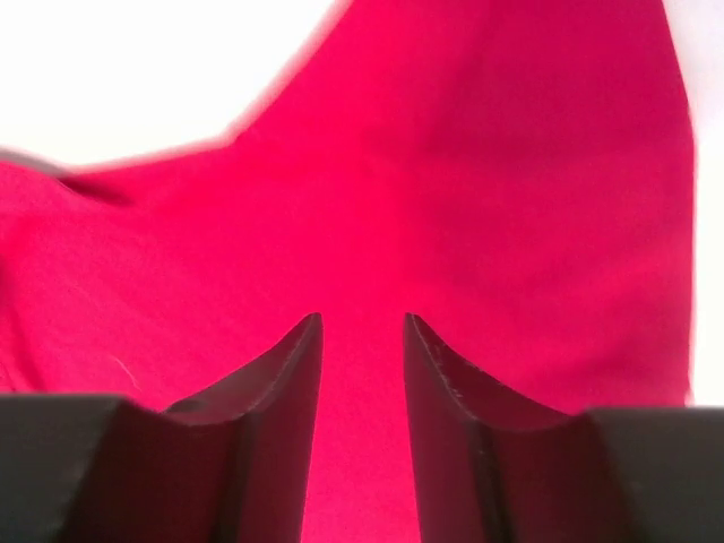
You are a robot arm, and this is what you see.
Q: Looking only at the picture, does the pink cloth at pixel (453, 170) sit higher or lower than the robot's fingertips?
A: The pink cloth at pixel (453, 170) is higher in the picture.
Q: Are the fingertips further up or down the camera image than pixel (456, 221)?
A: In the camera image, the fingertips appear further down.
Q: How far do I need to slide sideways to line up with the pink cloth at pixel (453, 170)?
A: Roughly 4.7 centimeters right.
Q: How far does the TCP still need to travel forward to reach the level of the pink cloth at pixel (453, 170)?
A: 10.2 centimeters.
